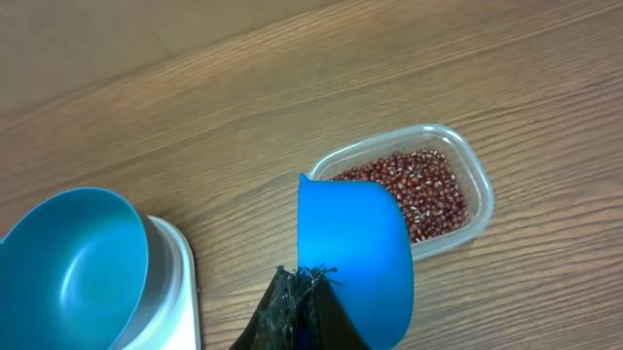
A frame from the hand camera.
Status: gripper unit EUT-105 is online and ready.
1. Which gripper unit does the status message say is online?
The status message says unit EUT-105 is online.
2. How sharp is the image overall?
Slightly soft, but objects are clear.
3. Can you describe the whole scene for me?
The view looks down on a wooden-looking surface with a clear container holding many small reddish-brown pieces. A blue, curved piece reaches in from the bottom and covers part of the container, with something dark and bristly beside it. At the lower left there is a blue, bowl-like object next to something white.
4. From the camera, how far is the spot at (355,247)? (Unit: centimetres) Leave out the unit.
10
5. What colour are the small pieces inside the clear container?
The small pieces are dark reddish-brown.
